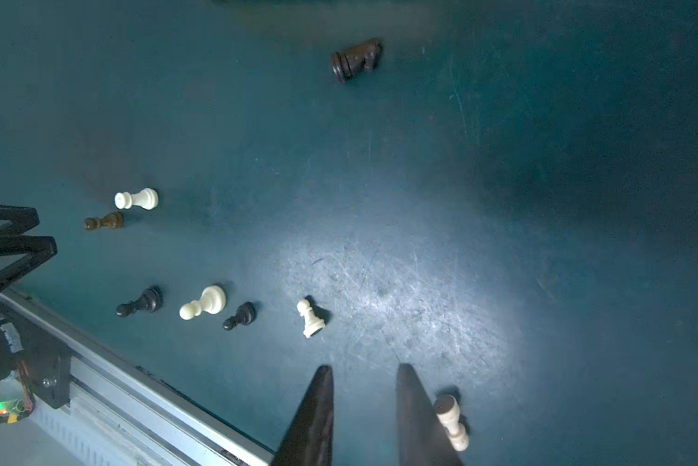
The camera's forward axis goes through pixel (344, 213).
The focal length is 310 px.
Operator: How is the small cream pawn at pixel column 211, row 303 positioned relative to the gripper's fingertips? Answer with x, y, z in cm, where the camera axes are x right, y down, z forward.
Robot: (-11.7, 2.1, 16.0)
